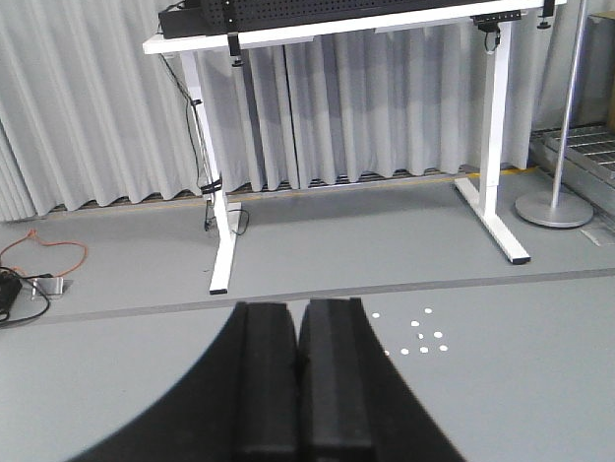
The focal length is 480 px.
Which of pixel (242, 99) or pixel (419, 284) is the shorter distance from the camera? Answer in a sentence.
Answer: Checking pixel (242, 99) against pixel (419, 284), the one with less depth is pixel (419, 284).
Camera-to-pixel (433, 268) range? (in meters) No need to be exact. Answer in a sentence.
Answer: From where the picture was taken, pixel (433, 268) is about 1.7 m away.
Looking at this photo, is pixel (377, 281) or pixel (302, 179) farther from where the picture was taken? Answer in a sentence.
Answer: Between pixel (302, 179) and pixel (377, 281), the one that lies farther from the camera is pixel (302, 179).
Depth check: which is nearer the camera, pixel (30, 381) or pixel (74, 176)? Answer in a sentence.
Answer: Comparing how far pixel (30, 381) and pixel (74, 176) are from the camera, the nearer is pixel (30, 381).
If I drew a straight line from pixel (302, 179) to pixel (419, 284), how long would it be? (in meters) No need to be exact. Answer in a sentence.
Answer: Measured in 3D, the distance from pixel (302, 179) to pixel (419, 284) is 0.9 m.
